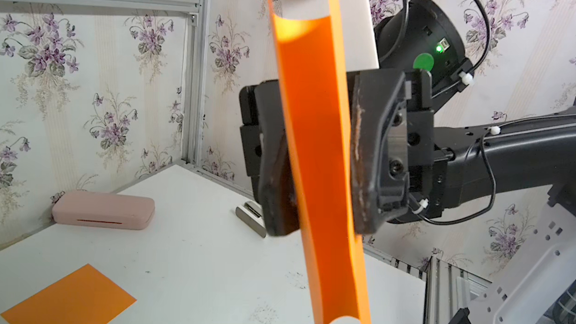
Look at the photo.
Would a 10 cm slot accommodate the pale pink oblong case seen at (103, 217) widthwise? yes
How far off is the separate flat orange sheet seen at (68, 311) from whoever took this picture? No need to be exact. I'd estimate 46 cm.
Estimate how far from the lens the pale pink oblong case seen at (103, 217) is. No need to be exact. The camera is 60 cm from the pale pink oblong case seen at (103, 217).
